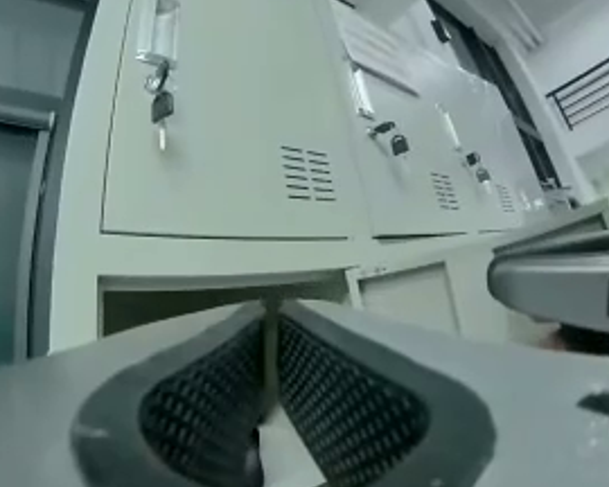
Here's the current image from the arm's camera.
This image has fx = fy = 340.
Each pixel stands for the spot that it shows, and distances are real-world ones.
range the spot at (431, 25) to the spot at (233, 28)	8 feet.
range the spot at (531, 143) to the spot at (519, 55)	7 feet.
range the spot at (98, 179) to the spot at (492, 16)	20 feet.
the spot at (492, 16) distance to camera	14 feet.
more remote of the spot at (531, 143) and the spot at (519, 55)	The spot at (519, 55).
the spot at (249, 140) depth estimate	1 foot.
